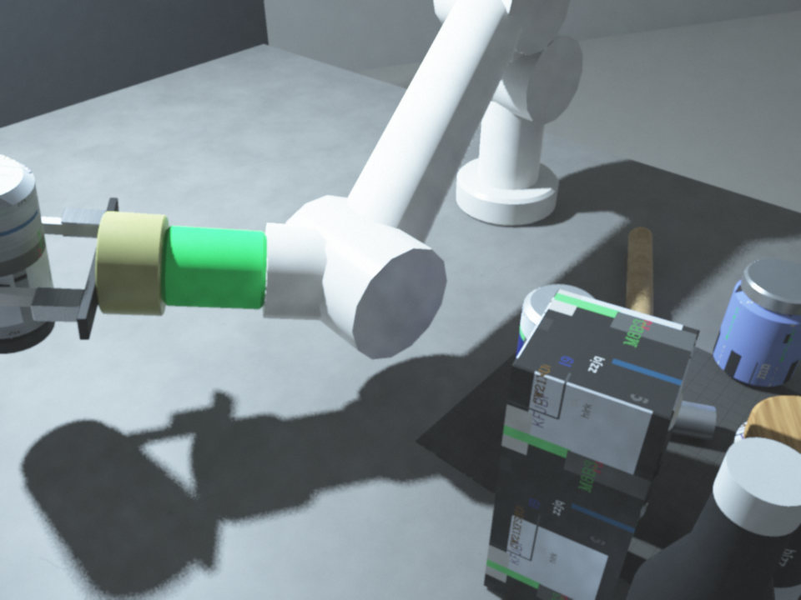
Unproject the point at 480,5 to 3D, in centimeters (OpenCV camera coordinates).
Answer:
(7.1, -26.3, 63.6)

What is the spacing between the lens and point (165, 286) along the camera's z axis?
486 mm

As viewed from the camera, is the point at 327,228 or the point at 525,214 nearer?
the point at 327,228

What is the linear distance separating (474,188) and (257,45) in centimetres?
70.8

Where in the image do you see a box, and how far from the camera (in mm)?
(581, 447), 351 mm

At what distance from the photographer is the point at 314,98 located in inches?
44.17

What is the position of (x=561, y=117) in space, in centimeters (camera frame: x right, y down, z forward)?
(61.1, -69.4, 271.0)

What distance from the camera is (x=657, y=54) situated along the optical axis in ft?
10.78

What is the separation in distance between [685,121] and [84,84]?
2.25 m

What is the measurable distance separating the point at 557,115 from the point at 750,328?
31.3 centimetres

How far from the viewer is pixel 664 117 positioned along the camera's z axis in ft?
8.89

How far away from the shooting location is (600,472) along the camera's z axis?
35.4cm

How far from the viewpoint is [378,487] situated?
0.53 m

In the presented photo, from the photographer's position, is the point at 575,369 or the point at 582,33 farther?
the point at 582,33

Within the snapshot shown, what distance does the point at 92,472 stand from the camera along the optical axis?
0.54 metres

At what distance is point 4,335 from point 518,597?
0.39m

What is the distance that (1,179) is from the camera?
1.455ft

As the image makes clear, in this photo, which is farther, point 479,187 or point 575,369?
point 479,187
